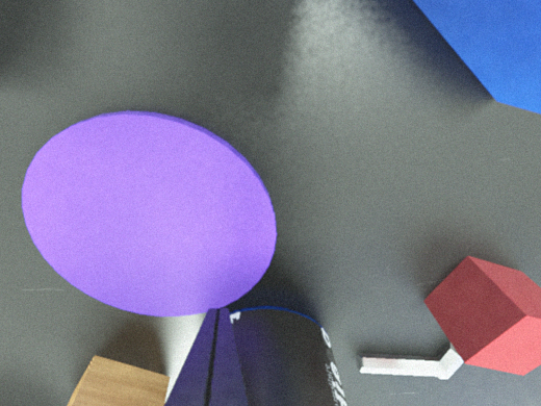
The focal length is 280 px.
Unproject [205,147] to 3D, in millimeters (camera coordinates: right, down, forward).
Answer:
(-20, -16, 83)

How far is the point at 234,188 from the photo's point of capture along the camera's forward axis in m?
0.091

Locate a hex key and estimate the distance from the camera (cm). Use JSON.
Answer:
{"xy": [411, 363], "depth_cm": 15.0}

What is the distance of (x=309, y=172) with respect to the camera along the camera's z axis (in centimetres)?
9.5

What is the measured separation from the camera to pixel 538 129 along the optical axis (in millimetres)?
94

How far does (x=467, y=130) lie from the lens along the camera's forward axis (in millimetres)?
92

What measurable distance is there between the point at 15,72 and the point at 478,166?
0.461 ft

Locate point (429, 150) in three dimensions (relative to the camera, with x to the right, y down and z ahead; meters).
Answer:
(0.050, -0.016, 0.094)

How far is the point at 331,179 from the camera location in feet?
0.318

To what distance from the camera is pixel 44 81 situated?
74 millimetres

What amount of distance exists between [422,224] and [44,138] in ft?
0.429

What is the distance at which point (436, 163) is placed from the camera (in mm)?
97

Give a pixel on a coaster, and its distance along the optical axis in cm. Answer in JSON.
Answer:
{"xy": [150, 213], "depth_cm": 9.3}

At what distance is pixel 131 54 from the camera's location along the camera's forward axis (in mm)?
73
